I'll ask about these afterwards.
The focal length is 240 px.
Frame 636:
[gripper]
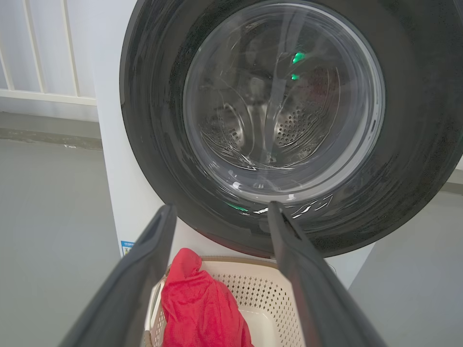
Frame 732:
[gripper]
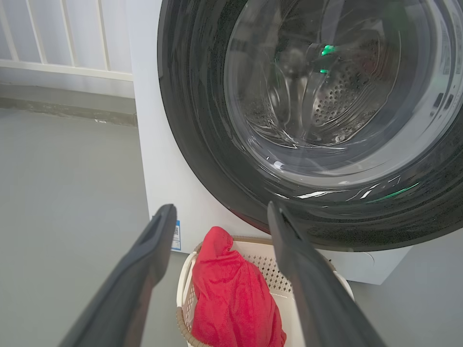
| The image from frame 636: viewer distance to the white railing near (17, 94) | 106.9 cm. |
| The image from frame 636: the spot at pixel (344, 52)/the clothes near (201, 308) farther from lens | The clothes near (201, 308). |
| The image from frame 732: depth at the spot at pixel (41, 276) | 51.8 cm. |
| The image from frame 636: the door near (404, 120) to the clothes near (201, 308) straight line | 44.2 cm. |
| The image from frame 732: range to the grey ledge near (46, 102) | 112.2 cm. |
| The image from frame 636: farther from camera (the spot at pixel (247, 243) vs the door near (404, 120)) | The spot at pixel (247, 243). |
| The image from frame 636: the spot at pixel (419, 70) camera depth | 30.1 cm. |
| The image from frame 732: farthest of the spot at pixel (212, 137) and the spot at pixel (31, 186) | The spot at pixel (31, 186). |
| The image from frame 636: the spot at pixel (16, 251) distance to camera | 61.7 cm. |
